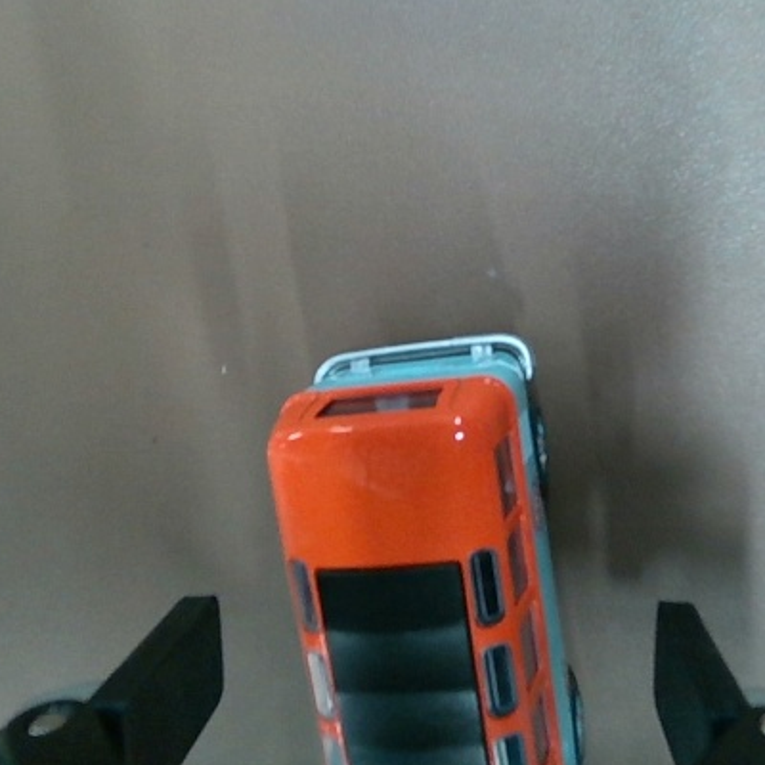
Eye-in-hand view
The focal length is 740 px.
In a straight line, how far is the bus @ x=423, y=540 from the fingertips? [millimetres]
about 47 millimetres
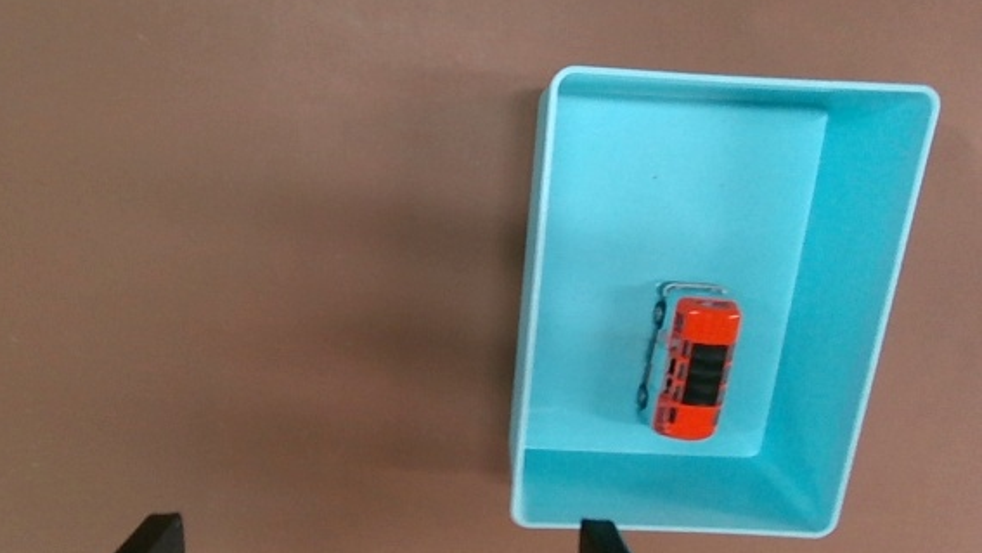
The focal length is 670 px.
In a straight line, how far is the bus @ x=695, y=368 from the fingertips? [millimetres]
about 399 millimetres
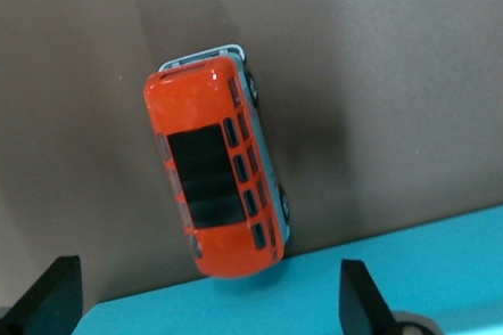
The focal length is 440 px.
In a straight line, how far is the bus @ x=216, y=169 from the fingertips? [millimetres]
about 54 millimetres
